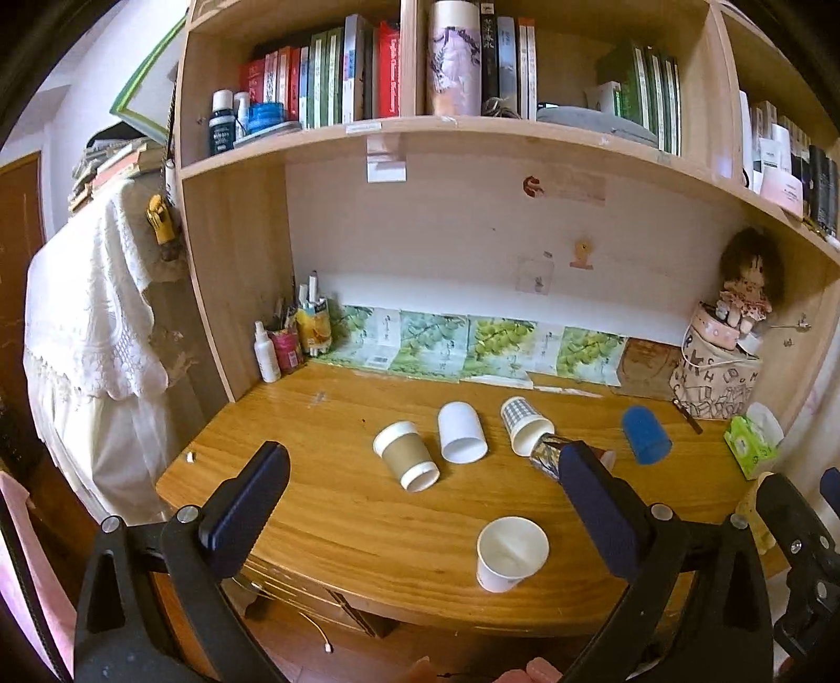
> How long is it, the plain white cup at 462,437? Measure in centimetres.
Approx. 9.7 cm
> Let's figure out how wide the plain white cup at 462,437 is. Measure in centimetres.
Approx. 6.3 cm
> Compute the depth of the plain white cup at 462,437 in camera coordinates. Measure in centimetres.
Approx. 44.1 cm
